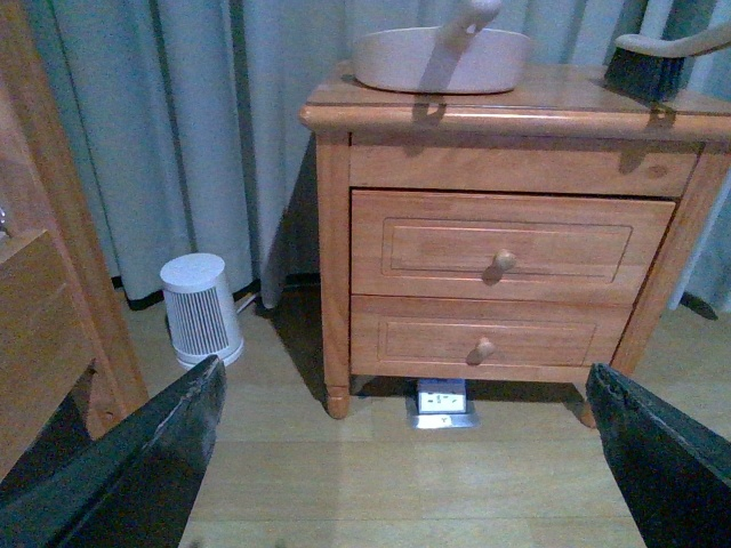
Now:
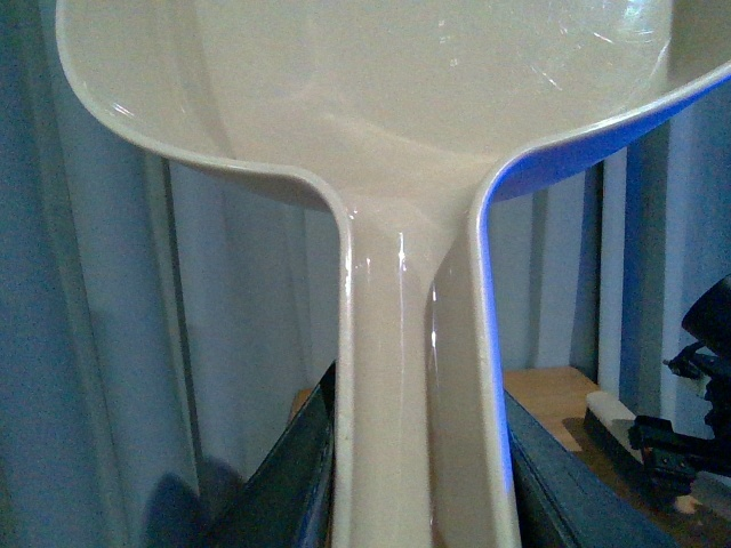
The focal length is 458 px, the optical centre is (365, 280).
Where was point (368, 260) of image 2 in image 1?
out of view
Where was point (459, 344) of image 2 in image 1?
moved
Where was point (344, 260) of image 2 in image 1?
moved
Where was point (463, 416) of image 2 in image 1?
moved
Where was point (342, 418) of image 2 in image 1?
moved
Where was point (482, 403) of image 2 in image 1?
moved
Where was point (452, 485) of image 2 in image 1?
moved
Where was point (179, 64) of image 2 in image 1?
out of view
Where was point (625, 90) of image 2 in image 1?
out of view
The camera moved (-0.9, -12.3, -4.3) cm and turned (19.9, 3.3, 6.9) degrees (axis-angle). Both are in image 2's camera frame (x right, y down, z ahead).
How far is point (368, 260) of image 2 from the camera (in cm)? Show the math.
In image 1: out of view, so can't triangulate
Depth by eye ≈ 9.8 cm
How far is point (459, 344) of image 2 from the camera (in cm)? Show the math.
In image 1: it moved, so can't triangulate
Depth by eye ≈ 8.2 cm
